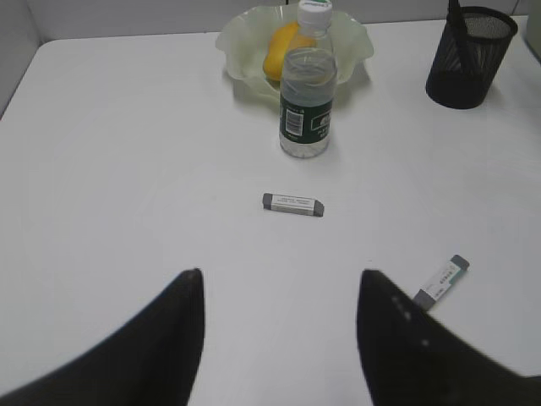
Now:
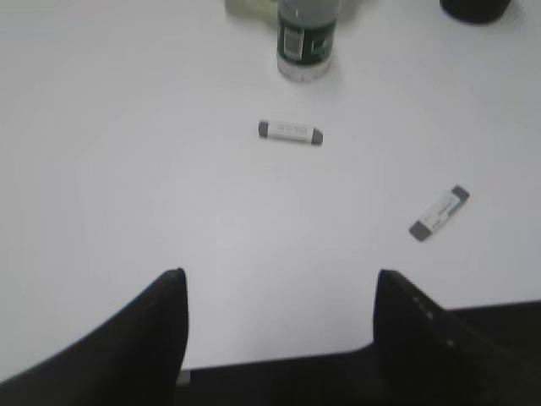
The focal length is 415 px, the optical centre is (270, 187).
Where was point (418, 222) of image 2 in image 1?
[421, 290]
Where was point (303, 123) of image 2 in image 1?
[305, 196]
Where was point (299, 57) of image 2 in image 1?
[300, 135]
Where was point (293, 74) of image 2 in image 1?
[295, 151]
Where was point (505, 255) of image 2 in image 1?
[510, 324]
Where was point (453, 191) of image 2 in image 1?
[453, 260]
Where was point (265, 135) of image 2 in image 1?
[269, 207]
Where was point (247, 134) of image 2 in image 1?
[250, 205]
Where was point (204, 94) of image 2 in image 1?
[210, 168]
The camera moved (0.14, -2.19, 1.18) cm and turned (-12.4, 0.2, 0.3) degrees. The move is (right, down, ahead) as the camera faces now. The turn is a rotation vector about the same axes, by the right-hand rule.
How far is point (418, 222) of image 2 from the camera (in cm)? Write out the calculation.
In image 1: (421, 290)
Lens distortion: small
Corrected for the turn = (421, 290) rotated by (12.4, -0.2, -0.3) degrees = (415, 197)
Shift in y = 197 − 222 = -25 px
Pixels from centre = 197 − 187 = 10 px
Depth = (focal length × move down − pixels from centre × move ahead) ÷ shift = (415 × (-2.19) − 10 × 1.18) ÷ (-25) = (-908.85 − 11.8) ÷ (-25) = -920.65 ÷ (-25) = 36.8 cm
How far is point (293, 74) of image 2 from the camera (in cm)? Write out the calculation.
In image 1: (295, 151)
Lens distortion: small
Corrected for the turn = (295, 151) rotated by (12.4, -0.2, -0.3) degrees = (294, 57)
Shift in y = 57 − 74 = -17 px
Pixels from centre = 57 − 187 = -130 px
Depth = (focal length × move down − pixels from centre × move ahead) ÷ shift = (415 × (-2.19) − (-130) × 1.18) ÷ (-17) = (-908.85 − (-153.4)) ÷ (-17) = -755.45 ÷ (-17) = 44.4 cm
